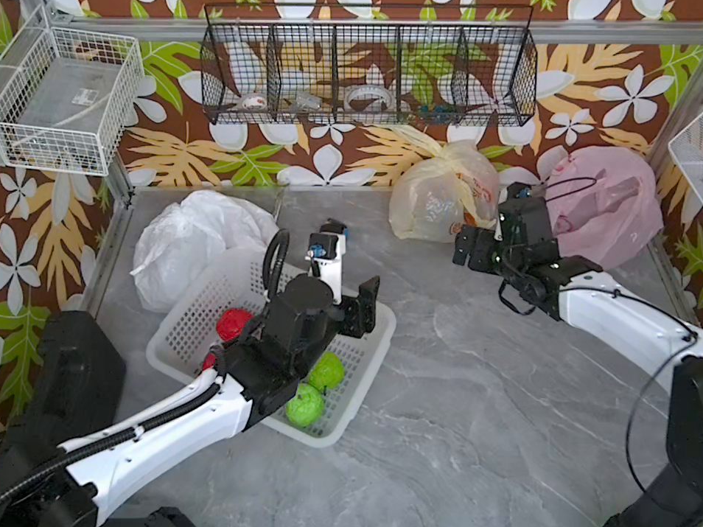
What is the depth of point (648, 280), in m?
1.090
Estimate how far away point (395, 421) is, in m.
0.898
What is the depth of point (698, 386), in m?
0.463
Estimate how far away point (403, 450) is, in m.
0.869
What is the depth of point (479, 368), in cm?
95.5
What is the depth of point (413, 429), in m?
0.898
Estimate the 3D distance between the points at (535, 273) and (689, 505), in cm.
28.8
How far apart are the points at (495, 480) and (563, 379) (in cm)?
22.0
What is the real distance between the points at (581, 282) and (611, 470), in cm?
39.6
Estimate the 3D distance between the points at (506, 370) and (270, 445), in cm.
42.7
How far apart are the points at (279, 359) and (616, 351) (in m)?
0.372
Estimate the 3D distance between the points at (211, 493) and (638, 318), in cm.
65.6
